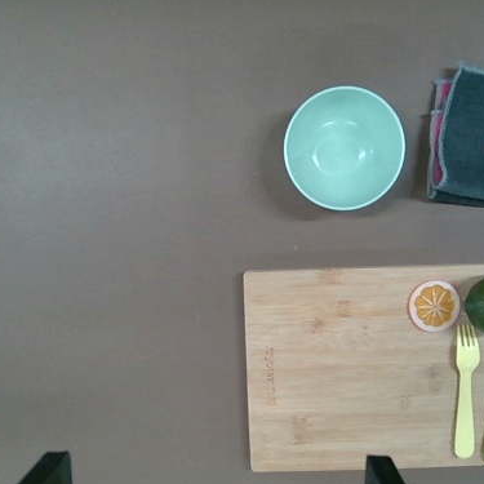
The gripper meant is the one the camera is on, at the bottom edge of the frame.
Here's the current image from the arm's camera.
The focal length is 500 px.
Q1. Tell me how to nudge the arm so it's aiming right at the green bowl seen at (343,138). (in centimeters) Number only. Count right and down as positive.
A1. 10.8, -17.3

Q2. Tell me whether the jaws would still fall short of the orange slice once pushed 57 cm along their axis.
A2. No.

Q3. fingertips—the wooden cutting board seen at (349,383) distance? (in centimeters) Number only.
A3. 42.7

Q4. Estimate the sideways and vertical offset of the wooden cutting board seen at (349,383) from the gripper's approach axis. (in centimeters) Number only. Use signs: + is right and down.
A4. 12.1, 9.9

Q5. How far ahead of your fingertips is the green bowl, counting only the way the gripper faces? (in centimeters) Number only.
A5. 39.1

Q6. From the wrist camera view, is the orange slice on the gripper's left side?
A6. No.

